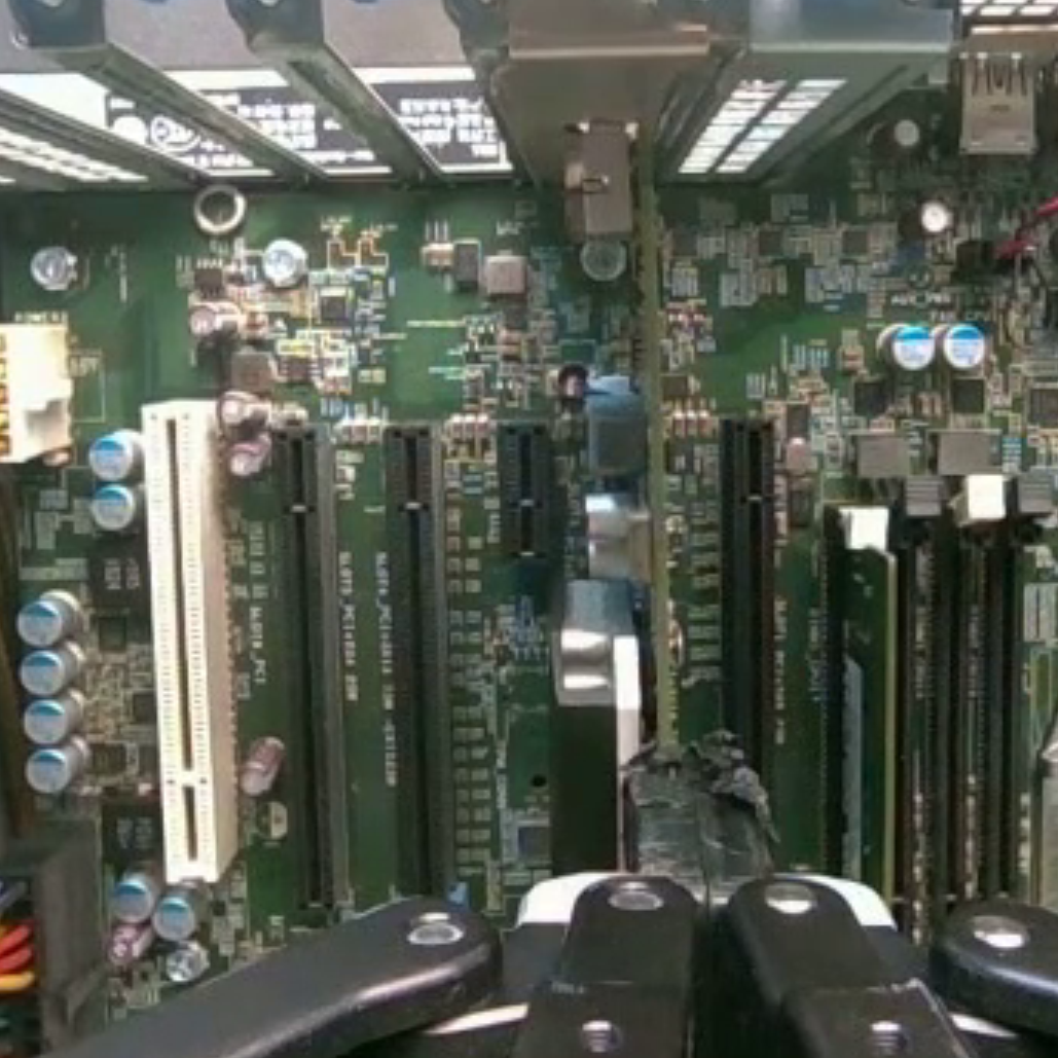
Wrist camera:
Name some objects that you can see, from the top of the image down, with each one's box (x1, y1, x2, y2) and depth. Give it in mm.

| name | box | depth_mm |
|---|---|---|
| cylindrical capacitor | [879, 324, 938, 373] | 224 |
| white expansion slot | [142, 401, 238, 882] | 216 |
| black memory slot | [382, 426, 453, 895] | 227 |
| black memory slot | [275, 426, 352, 910] | 225 |
| cylindrical capacitor | [86, 429, 142, 481] | 220 |
| cylindrical capacitor | [89, 484, 145, 534] | 221 |
| cylindrical capacitor | [15, 589, 83, 648] | 223 |
| cylindrical capacitor | [19, 642, 83, 697] | 223 |
| cylindrical capacitor | [22, 691, 83, 746] | 224 |
| cylindrical capacitor | [25, 737, 89, 796] | 224 |
| cylindrical capacitor | [238, 737, 287, 799] | 226 |

